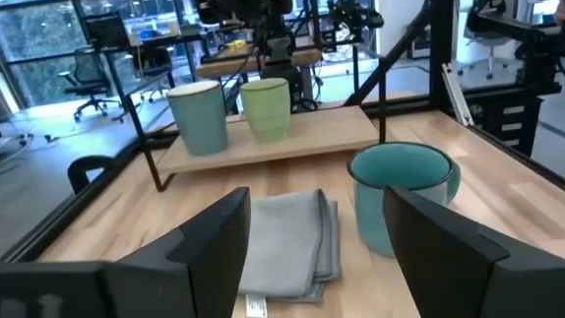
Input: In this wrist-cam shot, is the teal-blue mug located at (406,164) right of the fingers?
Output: Yep.
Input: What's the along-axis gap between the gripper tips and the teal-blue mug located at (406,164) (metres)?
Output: The approach-axis offset between the TCP and the teal-blue mug located at (406,164) is 0.260 m.
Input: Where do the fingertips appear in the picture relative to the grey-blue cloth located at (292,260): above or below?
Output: The fingertips appear above the grey-blue cloth located at (292,260) in the picture.
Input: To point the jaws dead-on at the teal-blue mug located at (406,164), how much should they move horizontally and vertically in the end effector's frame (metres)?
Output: The sideways and vertical offset from the gripper's axis to the teal-blue mug located at (406,164) is 0.135 m right and 0.101 m down.
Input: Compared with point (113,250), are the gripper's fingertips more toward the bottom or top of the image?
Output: The gripper's fingertips are closer to the top edge than point (113,250).
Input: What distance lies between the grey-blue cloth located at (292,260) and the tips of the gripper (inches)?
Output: From the end effector fingertips to the grey-blue cloth located at (292,260) it is 10.5 in.
